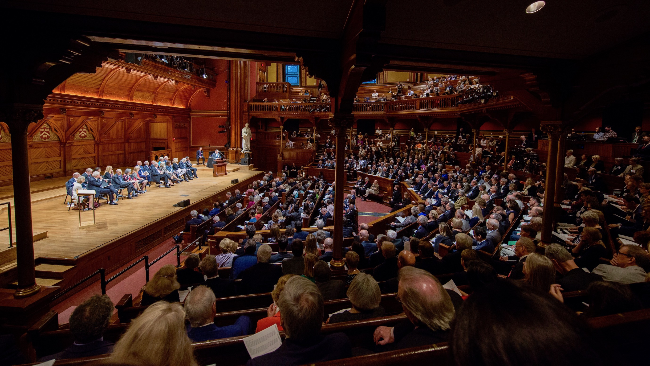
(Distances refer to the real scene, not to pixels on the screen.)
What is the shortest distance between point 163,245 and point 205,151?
1270cm

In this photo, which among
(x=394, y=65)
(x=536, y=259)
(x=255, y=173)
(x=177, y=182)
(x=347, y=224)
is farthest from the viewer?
(x=255, y=173)

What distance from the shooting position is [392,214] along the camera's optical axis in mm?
8703

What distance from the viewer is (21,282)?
3088mm

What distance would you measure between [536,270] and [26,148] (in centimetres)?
474

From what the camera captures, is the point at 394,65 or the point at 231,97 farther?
the point at 231,97

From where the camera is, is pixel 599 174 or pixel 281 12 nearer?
pixel 281 12

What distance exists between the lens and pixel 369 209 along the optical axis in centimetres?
1212

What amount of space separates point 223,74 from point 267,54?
55.8ft

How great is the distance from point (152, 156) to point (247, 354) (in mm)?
16717

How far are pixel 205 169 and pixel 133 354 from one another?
17.2 metres

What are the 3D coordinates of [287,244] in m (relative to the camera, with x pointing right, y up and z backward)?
(-0.58, -0.94, -4.88)

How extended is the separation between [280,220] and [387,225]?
2.75 metres

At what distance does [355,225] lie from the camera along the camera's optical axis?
8.14 meters

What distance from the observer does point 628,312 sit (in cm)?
155

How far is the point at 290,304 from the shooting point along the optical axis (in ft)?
5.27

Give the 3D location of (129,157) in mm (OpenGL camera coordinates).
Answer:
(-9916, 1300, -16219)

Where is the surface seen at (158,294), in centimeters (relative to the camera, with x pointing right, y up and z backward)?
(-151, -101, -290)

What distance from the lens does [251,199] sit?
1042 cm

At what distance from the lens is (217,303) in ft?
9.62

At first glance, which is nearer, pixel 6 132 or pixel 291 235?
pixel 291 235

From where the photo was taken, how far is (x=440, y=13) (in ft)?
9.75

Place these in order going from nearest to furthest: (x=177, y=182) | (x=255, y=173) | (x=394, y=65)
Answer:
(x=394, y=65)
(x=177, y=182)
(x=255, y=173)
